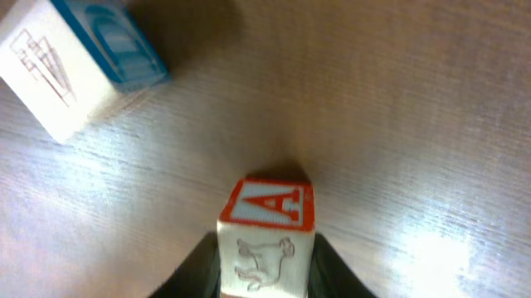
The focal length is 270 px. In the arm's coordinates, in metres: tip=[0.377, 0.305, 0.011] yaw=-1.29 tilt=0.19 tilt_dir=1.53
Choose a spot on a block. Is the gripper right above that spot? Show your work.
Block: at (266, 222)
Spot straight below the gripper: (262, 246)
Offset right in the picture ≈ 0.003 m
Offset up in the picture ≈ 0.018 m
Picture right, in the arm's axes = (cos(yaw), sin(yaw)) = (cos(-1.29), sin(-1.29)) = (0.277, -0.961)
Picture up, in the arm's axes = (-sin(yaw), cos(yaw)) = (0.961, 0.277)
Move = offset right × picture right + offset up × picture up = 0.003 × (0.277, -0.961) + 0.018 × (0.961, 0.277) = (0.018, 0.002) m
Target = tip + move = (0.377, 0.305) + (0.018, 0.002) = (0.395, 0.307) m
Length of the move = √(0.018² + 0.002²) = 0.018 m
Lined up (within 0.02 m)? 0.018 < 0.02, so yes
